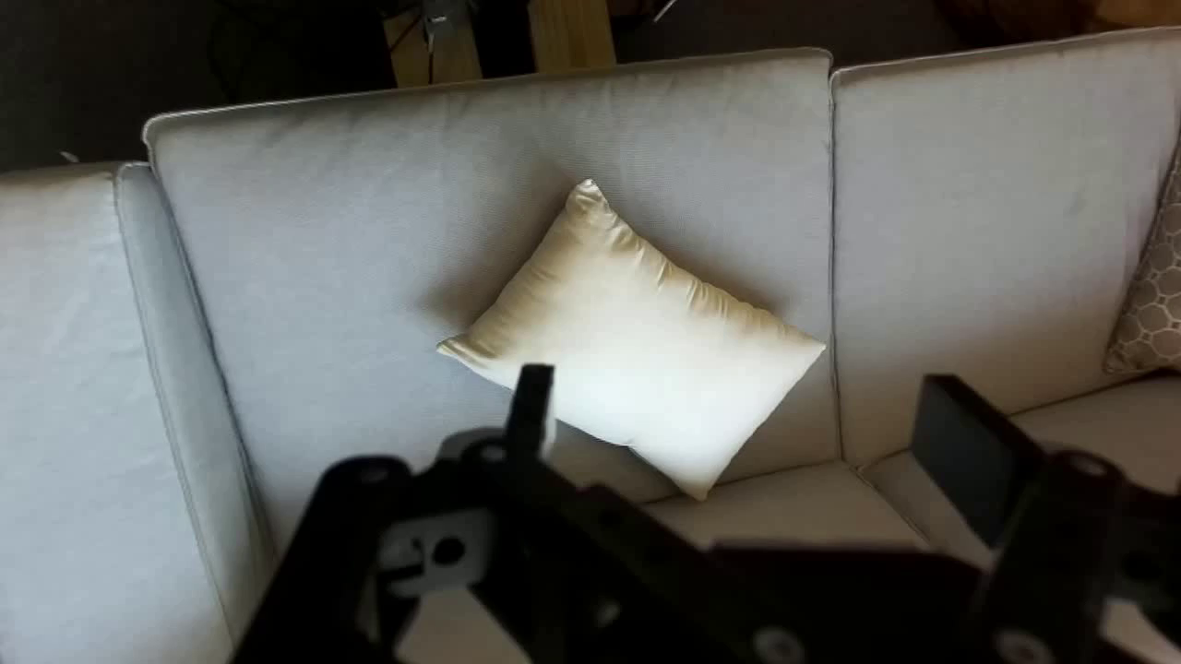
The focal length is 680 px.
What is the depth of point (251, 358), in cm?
83.5
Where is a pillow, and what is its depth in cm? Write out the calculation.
Position in the image: (636, 341)
Endpoints: (520, 269), (753, 433)
Span in the image = √((753 - 520)² + (433 - 269)²) = 285 px
Physical span ≈ 36.8 cm
Depth = focal length · physical span / span in the image = 680 · 36.8 / 285 = 87.8 cm
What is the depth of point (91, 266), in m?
0.70
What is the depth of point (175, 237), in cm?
79.3
